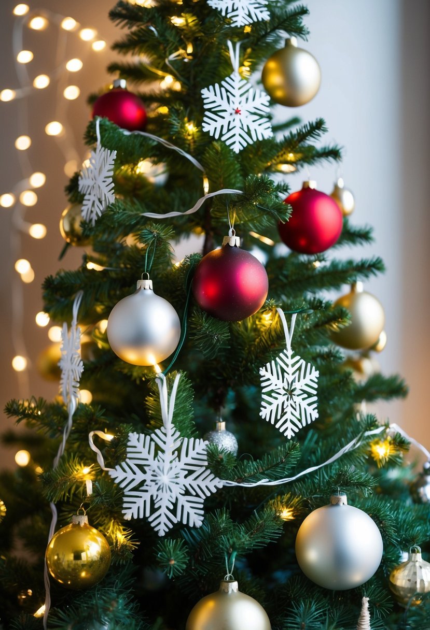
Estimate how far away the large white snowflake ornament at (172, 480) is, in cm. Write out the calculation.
Endpoints: (108, 472), (202, 521)
Physical span ≈ 11.6 cm
Apparent span = √((202 - 108)² + (521 - 472)²) = 106 px
Focal length ≈ 570 px
Depth = focal length × physical span / apparent span = 570 × 11.6 / 106 = 62.4 cm
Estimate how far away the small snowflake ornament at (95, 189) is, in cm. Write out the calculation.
Endpoints: (96, 147), (94, 224)
Physical span ≈ 10.0 cm
Apparent span = √((96 - 94)² + (224 - 147)²) = 77 px
Depth = focal length × physical span / apparent span = 570 × 10.0 / 77 = 74.0 cm
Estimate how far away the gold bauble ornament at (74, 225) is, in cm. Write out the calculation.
Endpoints: (68, 205), (79, 246)
Physical span ≈ 6.5 cm
Apparent span = √((79 - 68)² + (246 - 205)²) = 42 px
Depth = focal length × physical span / apparent span = 570 × 6.5 / 42 = 88.2 cm
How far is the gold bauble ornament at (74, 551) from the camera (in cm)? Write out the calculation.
Endpoints: (77, 514), (77, 588)
Physical span ≈ 8.2 cm
Apparent span = 588 - 514 = 74 px
Depth = focal length × physical span / apparent span = 570 × 8.2 / 74 = 63.2 cm
